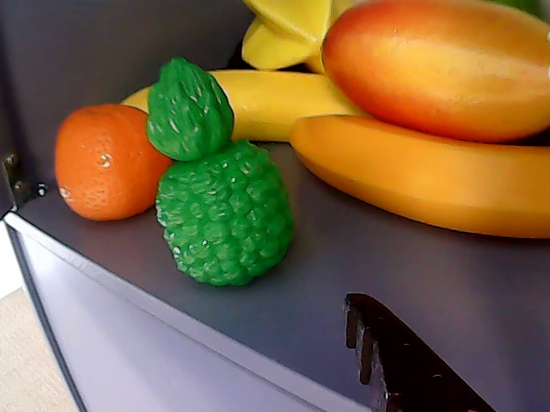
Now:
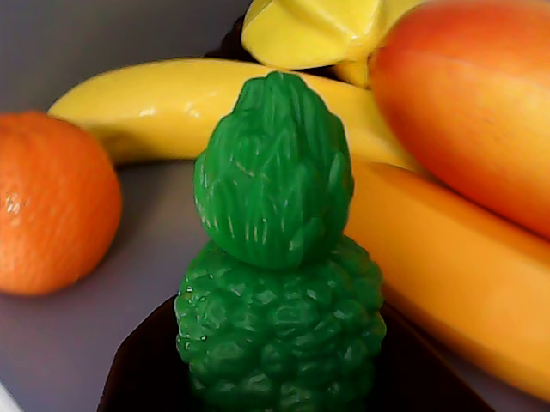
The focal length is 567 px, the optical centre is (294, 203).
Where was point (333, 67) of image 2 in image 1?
[307, 64]
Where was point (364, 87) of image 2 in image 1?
[325, 72]
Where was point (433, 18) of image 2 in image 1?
[349, 14]
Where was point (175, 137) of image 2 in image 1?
hidden
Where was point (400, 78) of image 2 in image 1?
[335, 52]
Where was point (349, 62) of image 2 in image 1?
[315, 58]
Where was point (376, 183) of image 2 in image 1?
[331, 121]
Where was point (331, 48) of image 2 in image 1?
[301, 50]
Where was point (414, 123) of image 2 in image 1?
[346, 77]
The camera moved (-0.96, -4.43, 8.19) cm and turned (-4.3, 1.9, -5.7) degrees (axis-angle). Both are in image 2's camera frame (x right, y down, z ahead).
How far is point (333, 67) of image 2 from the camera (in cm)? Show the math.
In image 1: (307, 64)
Lens distortion: small
Corrected for the turn = (307, 64) rotated by (4.3, -1.9, 5.7) degrees = (304, 19)
Parallax in y = 19 - 67 = -48 px
Pixels from centre = 19 - 203 = -184 px
Depth = (focal length × move down - pixels from centre × move ahead) / parallax = (567 × (-4.43) - (-184) × 8.19) / (-48) = (-2511.81 - (-1506.96)) / (-48) = -1004.85 / (-48) = 20.9 cm
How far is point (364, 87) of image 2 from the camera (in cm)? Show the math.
In image 1: (325, 72)
Lens distortion: small
Corrected for the turn = (325, 72) rotated by (4.3, -1.9, 5.7) degrees = (322, 30)
Parallax in y = 30 - 87 = -57 px
Pixels from centre = 30 - 203 = -173 px
Depth = (focal length × move down - pixels from centre × move ahead) / parallax = (567 × (-4.43) - (-173) × 8.19) / (-57) = (-2511.81 - (-1416.87)) / (-57) = -1094.94 / (-57) = 19.2 cm
